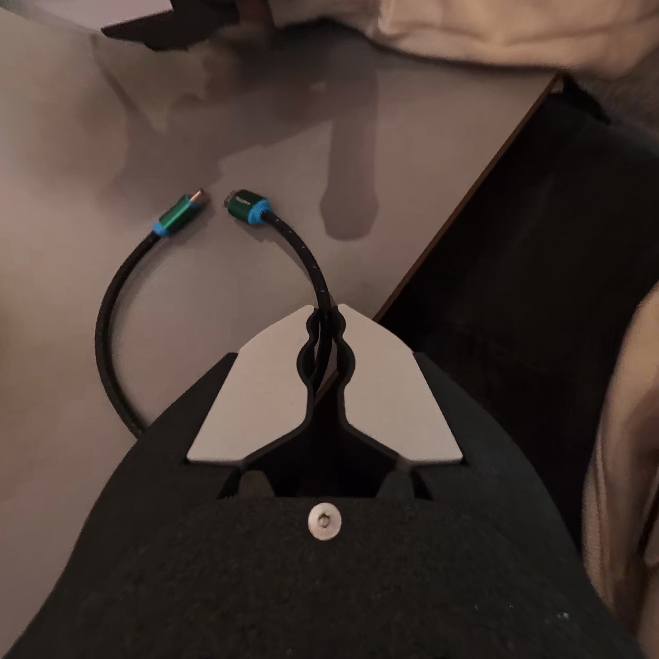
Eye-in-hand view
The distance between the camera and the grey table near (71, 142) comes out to 22.9 centimetres.
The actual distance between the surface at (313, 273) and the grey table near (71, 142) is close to 24.8 centimetres.
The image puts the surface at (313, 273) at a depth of 15.9 centimetres.
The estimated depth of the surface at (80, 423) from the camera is 18.3 centimetres.
